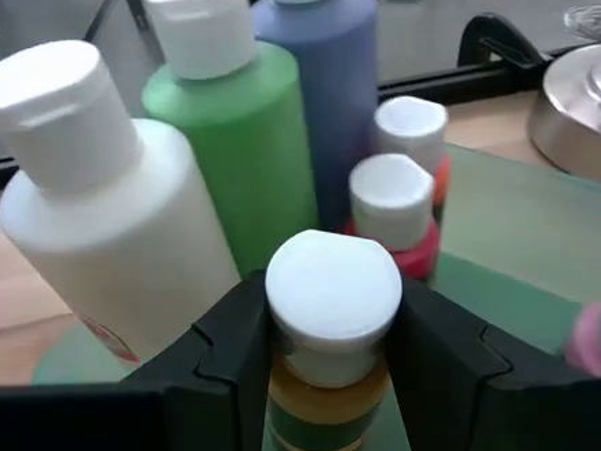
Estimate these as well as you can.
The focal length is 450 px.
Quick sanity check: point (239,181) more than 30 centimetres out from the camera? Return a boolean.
false

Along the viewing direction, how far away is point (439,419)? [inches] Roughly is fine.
3 inches

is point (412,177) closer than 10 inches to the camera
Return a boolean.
true

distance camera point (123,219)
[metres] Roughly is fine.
0.09 metres

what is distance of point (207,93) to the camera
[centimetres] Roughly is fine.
12 centimetres

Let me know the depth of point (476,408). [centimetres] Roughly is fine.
6 centimetres

